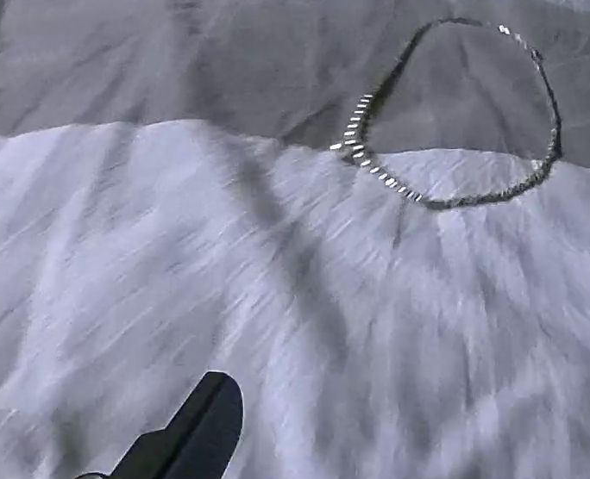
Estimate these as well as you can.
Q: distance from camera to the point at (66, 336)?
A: 17.6 cm.
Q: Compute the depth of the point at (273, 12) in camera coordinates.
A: 29.8 cm.
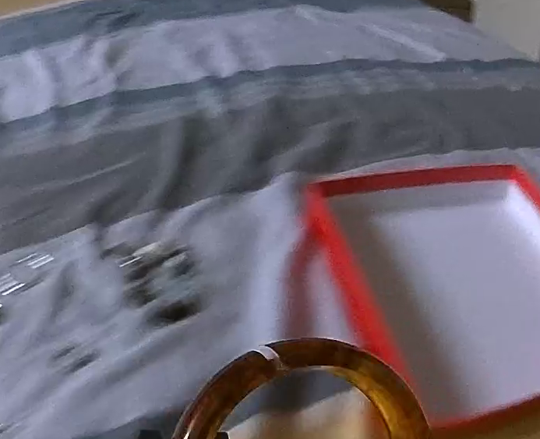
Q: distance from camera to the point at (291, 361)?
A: 11.5 cm.
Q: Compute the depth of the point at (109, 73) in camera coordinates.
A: 62.4 cm.
